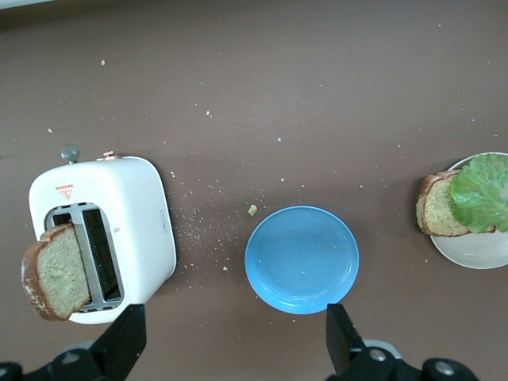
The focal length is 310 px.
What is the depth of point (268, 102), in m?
0.52
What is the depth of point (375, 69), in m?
0.50
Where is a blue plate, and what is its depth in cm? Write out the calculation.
Position in the image: (302, 259)
Edge pixels: (245, 259), (358, 259)
Size in pixels = 358 - 245 = 113 px
Physical size ≈ 19.5 cm
Depth = focal length * physical size / size in pixels = 310 * 19.5 / 113 = 53.5 cm
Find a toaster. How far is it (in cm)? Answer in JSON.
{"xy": [112, 196], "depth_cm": 39.3}
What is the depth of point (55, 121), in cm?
54.3
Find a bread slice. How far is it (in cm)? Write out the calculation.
Position in the image: (53, 277)
Edge pixels: (43, 234), (64, 319)
Size in pixels = sqrt((64 - 43)^2 + (319 - 234)^2) = 88 px
Physical size ≈ 10.5 cm
Depth = focal length * physical size / size in pixels = 310 * 10.5 / 88 = 37.0 cm
